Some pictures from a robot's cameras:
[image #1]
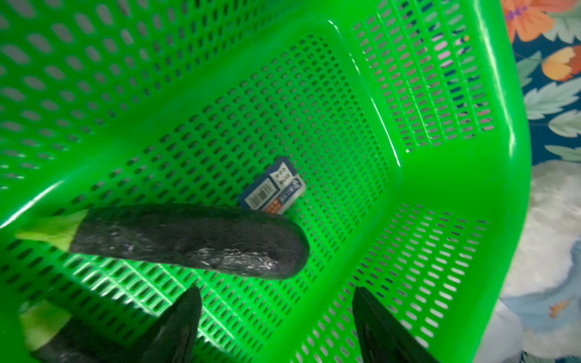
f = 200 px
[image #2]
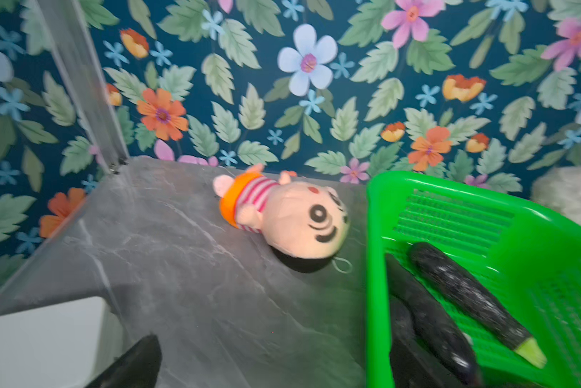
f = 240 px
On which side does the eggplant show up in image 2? right
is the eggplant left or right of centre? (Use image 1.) left
